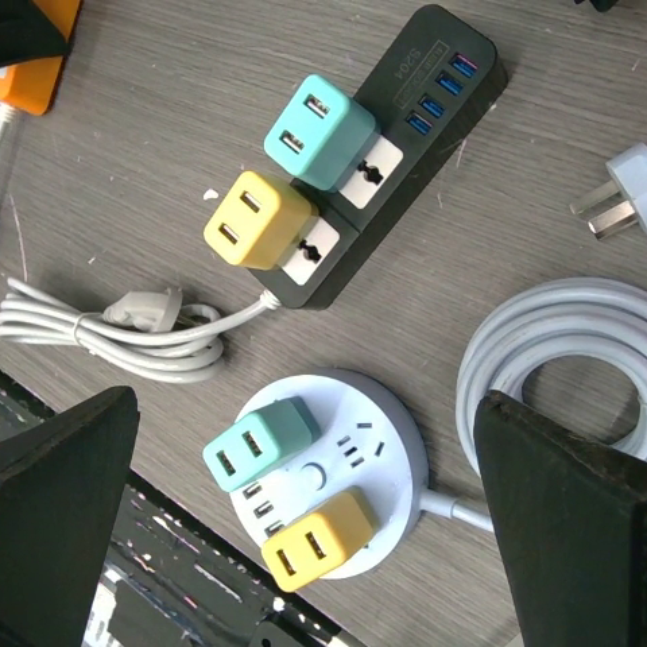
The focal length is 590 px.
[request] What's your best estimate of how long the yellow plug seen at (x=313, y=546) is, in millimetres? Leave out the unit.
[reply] 53
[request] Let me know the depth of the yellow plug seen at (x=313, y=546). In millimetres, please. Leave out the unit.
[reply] 257
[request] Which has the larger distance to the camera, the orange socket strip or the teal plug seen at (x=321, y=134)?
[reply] orange socket strip
